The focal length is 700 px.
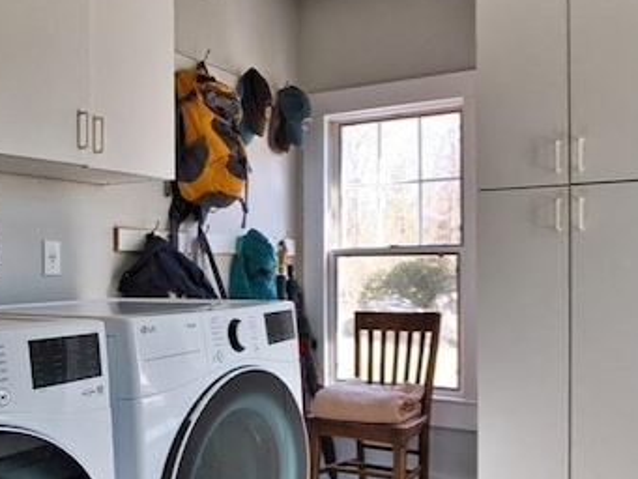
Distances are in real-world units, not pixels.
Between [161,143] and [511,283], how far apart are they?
131 cm

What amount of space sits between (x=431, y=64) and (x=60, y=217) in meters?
1.85

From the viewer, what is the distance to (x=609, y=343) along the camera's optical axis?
2.37 metres

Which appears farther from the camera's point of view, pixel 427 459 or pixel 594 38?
pixel 427 459

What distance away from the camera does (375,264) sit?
11.3ft

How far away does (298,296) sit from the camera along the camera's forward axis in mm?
3448

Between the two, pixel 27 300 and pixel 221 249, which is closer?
pixel 27 300

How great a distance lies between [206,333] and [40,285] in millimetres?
872

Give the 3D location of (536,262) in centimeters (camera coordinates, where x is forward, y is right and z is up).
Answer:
(250, 75, -8)

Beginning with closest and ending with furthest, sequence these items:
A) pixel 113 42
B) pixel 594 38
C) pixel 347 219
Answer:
pixel 113 42, pixel 594 38, pixel 347 219

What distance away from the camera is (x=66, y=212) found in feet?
7.39

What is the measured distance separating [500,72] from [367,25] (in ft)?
3.44

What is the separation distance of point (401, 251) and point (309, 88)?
952 millimetres

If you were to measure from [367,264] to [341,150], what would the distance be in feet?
1.97

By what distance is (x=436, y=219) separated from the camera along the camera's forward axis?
3.30 meters

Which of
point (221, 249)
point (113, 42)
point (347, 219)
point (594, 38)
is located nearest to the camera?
point (113, 42)

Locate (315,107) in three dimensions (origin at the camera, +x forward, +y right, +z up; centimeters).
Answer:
(353, -2, 65)

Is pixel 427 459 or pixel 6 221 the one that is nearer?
pixel 6 221

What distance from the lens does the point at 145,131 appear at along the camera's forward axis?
213 centimetres

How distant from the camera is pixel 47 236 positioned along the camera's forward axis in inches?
85.8

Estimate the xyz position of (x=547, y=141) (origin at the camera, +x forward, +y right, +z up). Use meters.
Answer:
(2.50, 0.78, 0.33)

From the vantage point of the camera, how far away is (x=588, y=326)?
2.40 meters

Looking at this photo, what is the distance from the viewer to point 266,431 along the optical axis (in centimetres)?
175
